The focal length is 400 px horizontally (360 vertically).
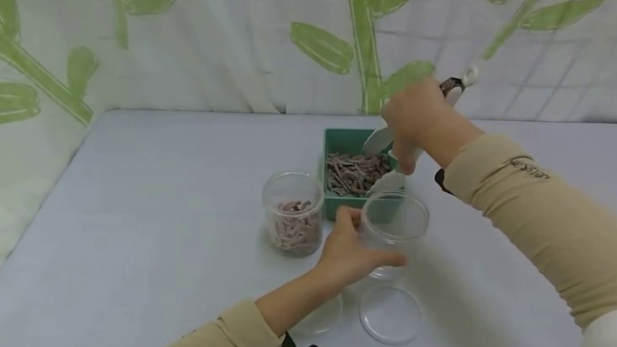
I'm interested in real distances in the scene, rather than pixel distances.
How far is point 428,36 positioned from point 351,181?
26.0 centimetres

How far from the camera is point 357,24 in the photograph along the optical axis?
58.4cm

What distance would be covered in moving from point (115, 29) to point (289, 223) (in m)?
0.413

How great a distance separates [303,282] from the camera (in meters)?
0.387

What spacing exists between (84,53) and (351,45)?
1.392ft

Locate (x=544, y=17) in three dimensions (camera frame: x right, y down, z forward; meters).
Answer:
(0.319, -0.236, 0.550)

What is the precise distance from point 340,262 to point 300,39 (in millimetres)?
371

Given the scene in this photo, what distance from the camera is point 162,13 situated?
0.559 metres

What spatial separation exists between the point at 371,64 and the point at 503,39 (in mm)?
189

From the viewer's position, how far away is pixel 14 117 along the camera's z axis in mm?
530

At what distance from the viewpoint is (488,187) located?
327mm

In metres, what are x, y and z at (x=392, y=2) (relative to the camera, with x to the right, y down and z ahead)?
(0.116, -0.263, 0.551)

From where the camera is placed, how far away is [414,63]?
24.27 inches

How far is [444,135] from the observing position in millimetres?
360

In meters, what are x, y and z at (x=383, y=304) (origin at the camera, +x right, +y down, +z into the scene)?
(0.088, 0.172, 0.483)

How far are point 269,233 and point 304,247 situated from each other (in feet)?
0.164

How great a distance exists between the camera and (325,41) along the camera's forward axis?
0.585 metres

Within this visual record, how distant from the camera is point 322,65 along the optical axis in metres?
0.621
